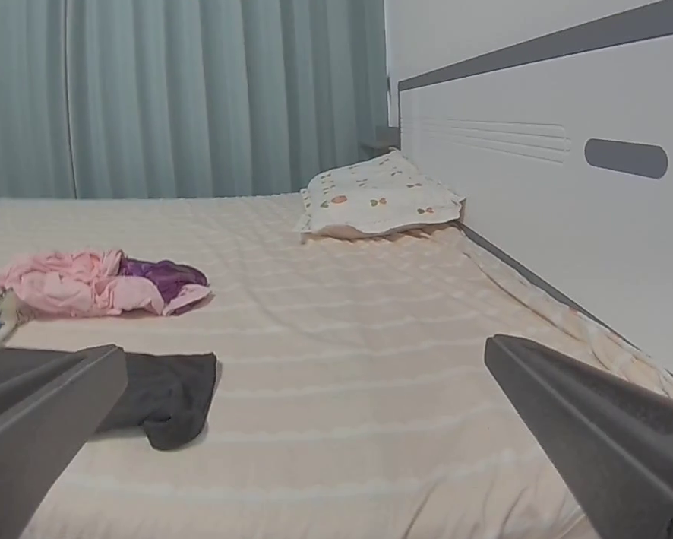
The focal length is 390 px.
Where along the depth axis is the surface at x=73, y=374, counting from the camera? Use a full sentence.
In this image, the depth of the surface at x=73, y=374 is roughly 75 mm.
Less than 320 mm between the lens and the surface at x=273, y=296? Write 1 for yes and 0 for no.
0
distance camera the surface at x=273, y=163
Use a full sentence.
From the viewpoint of this photo, the surface at x=273, y=163 is 1901 mm away.
